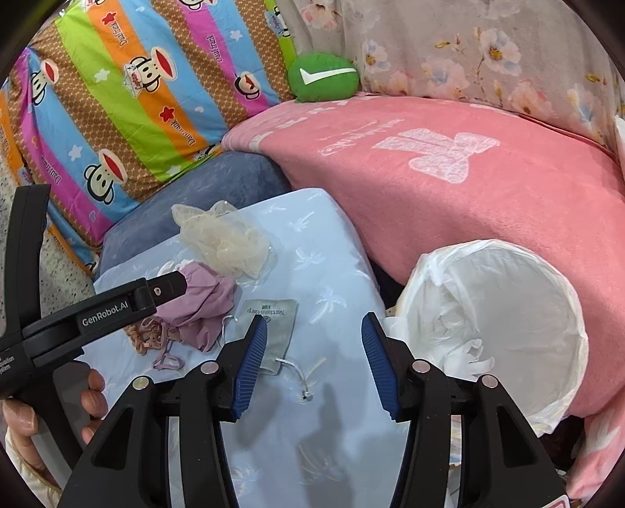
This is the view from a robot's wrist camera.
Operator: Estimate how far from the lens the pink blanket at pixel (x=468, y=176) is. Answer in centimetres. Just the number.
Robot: 32
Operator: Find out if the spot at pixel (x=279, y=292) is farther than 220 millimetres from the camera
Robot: yes
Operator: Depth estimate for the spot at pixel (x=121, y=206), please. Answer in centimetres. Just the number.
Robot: 76
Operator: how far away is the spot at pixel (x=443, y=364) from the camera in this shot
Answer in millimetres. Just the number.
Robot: 379
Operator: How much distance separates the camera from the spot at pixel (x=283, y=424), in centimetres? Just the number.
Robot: 19
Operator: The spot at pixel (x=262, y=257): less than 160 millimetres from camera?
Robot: no
